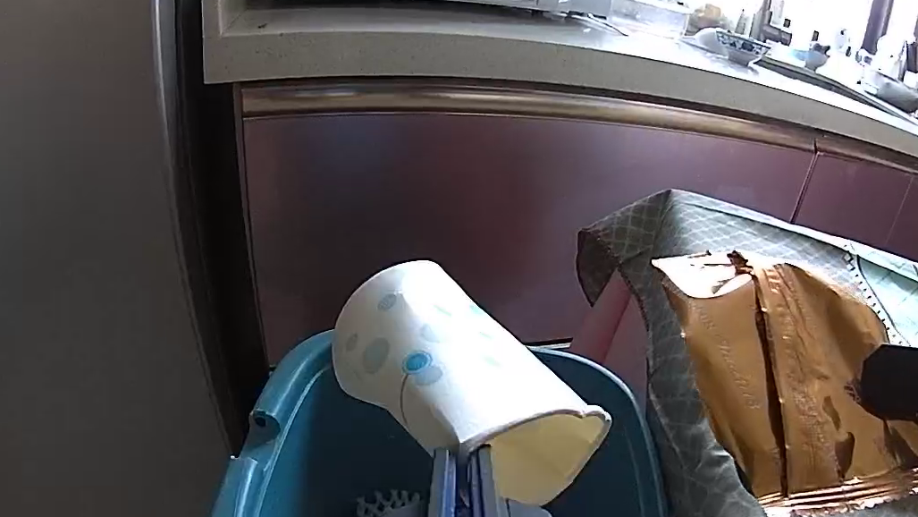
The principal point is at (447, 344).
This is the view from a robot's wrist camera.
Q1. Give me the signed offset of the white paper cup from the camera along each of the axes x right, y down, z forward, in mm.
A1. [-12, 7, 150]

